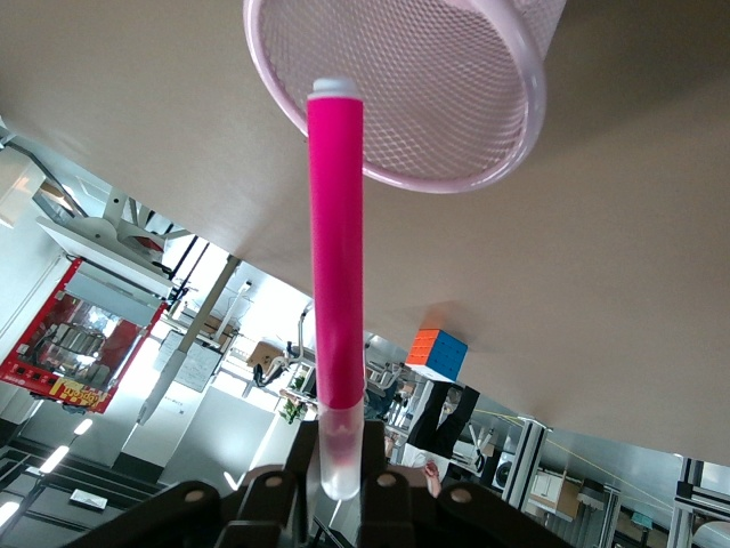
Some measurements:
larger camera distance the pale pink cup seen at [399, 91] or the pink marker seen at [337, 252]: pale pink cup
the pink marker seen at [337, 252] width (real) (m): 0.013
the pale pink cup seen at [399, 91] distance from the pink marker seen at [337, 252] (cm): 9.1
